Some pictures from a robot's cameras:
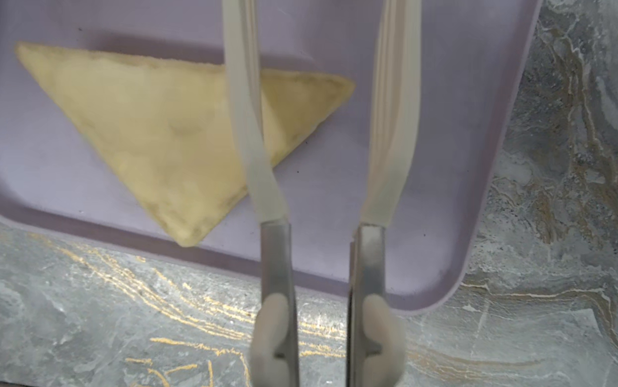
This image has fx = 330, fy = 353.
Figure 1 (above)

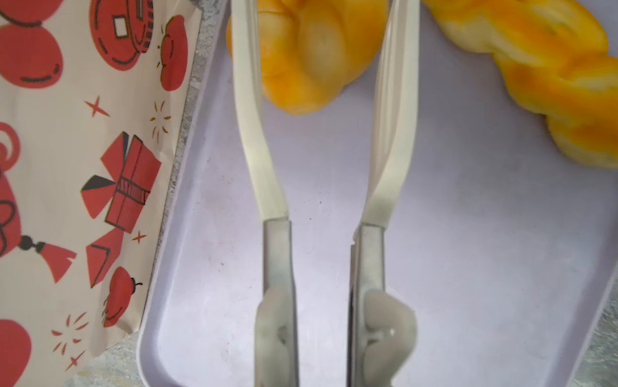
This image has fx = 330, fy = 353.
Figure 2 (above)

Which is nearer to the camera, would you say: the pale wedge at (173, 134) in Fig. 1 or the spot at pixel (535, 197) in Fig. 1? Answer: the pale wedge at (173, 134) in Fig. 1
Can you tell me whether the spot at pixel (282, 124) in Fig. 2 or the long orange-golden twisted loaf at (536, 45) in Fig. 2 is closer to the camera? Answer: the long orange-golden twisted loaf at (536, 45) in Fig. 2
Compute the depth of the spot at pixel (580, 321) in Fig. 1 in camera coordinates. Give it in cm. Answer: around 21.3 cm
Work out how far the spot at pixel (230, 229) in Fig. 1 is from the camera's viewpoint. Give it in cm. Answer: around 19.1 cm
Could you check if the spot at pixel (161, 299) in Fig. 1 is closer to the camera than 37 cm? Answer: yes
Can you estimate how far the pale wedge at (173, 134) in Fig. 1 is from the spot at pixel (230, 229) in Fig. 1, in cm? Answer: around 6.7 cm
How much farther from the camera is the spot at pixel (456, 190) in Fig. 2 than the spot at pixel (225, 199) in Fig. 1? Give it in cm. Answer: 6.4 cm
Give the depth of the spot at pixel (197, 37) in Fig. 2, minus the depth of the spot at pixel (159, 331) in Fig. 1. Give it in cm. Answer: 3.3 cm
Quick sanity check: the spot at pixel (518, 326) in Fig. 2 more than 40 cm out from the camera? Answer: no
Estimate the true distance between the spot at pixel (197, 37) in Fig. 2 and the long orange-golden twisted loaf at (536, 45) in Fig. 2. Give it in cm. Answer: around 19.9 cm
